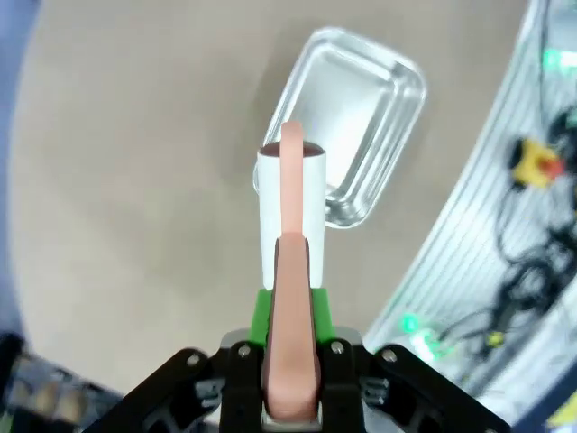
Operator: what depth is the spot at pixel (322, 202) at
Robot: about 20.0 cm
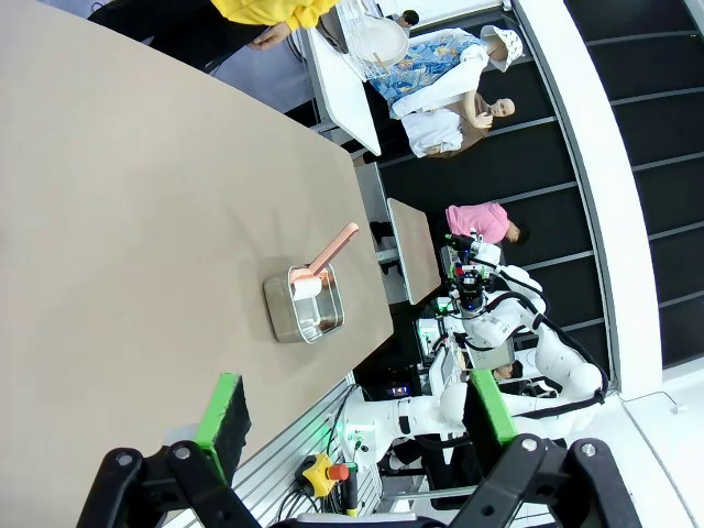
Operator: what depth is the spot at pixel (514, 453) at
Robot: about 9.7 cm
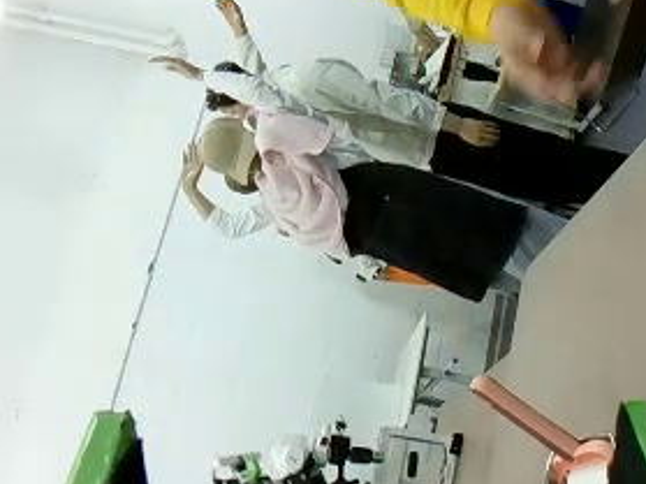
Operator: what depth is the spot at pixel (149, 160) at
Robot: about 473.2 cm
